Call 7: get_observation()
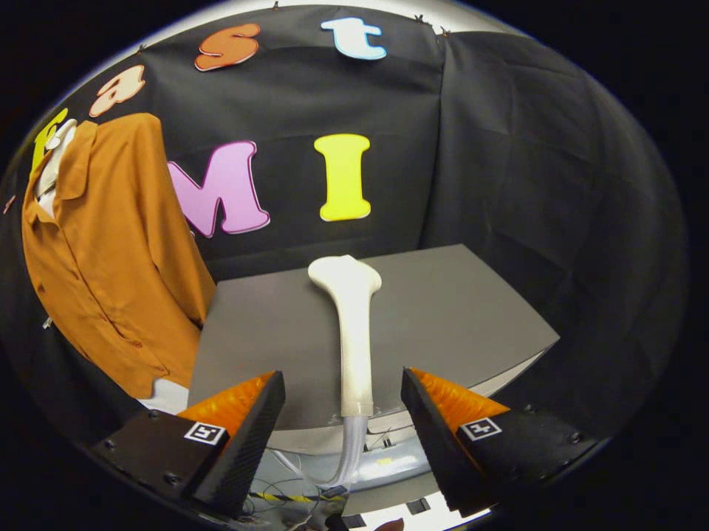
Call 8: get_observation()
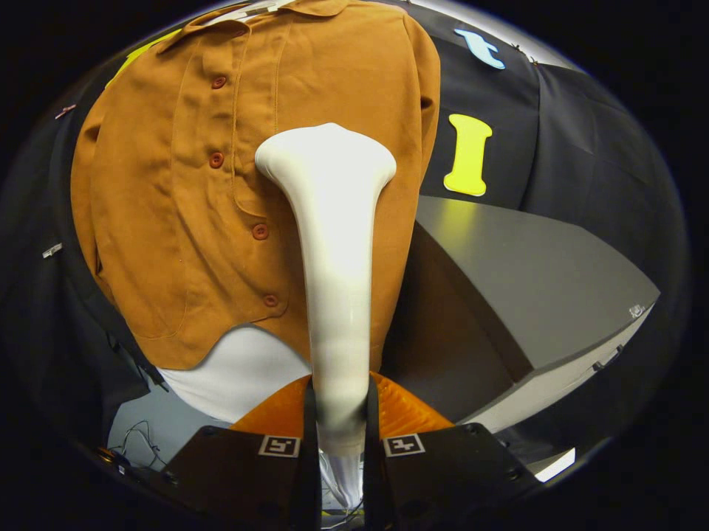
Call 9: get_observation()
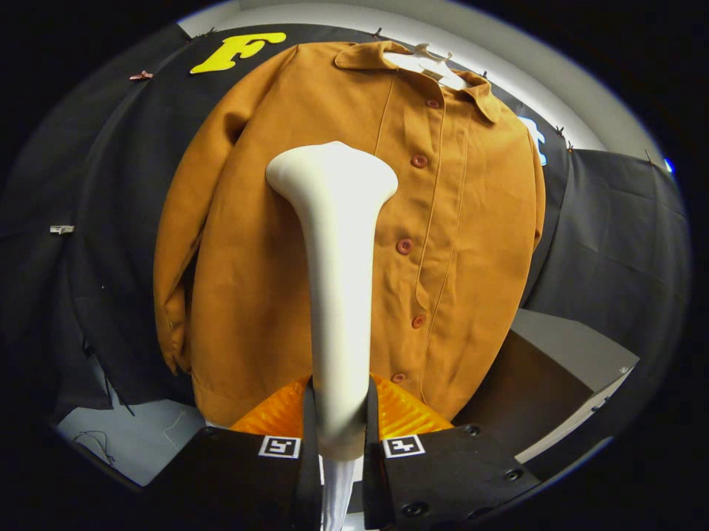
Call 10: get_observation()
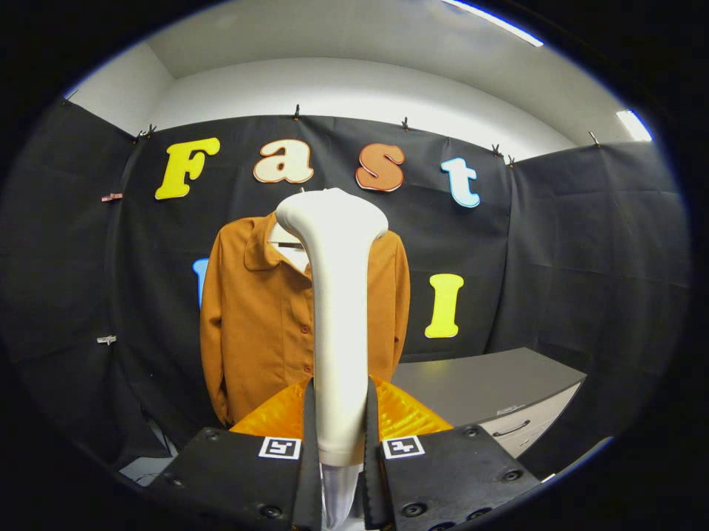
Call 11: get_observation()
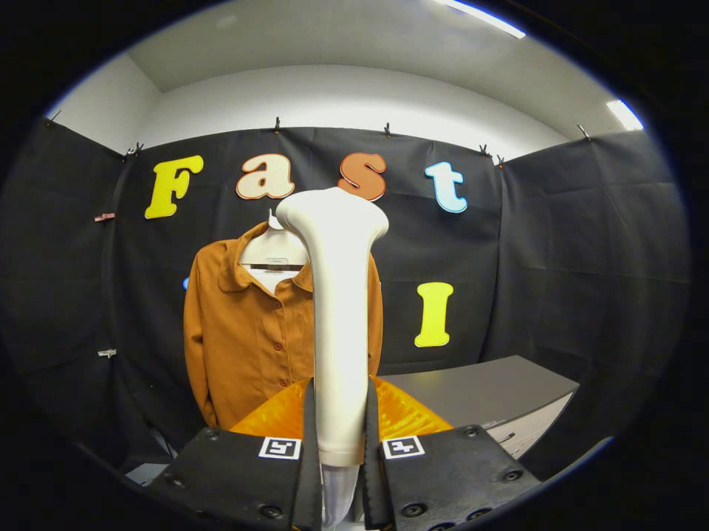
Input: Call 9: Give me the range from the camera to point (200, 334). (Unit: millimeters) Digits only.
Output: 180
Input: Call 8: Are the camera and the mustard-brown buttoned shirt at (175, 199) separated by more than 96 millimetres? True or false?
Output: True.
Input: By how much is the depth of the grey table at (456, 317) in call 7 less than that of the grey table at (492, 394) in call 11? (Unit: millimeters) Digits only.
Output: 99
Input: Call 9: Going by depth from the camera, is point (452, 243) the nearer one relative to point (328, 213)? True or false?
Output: False.
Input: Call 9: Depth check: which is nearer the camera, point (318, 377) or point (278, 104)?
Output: point (318, 377)
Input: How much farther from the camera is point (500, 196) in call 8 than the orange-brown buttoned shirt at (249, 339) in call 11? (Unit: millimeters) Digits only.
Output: 290
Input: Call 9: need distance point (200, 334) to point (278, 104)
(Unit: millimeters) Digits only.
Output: 261
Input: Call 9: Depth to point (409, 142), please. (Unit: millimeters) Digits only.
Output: 202
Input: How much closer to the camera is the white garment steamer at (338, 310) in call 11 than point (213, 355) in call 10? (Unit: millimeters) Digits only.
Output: 281
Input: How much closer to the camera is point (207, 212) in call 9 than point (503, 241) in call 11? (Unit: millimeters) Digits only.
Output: 831
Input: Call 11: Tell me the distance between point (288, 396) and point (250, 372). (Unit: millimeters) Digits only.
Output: 407
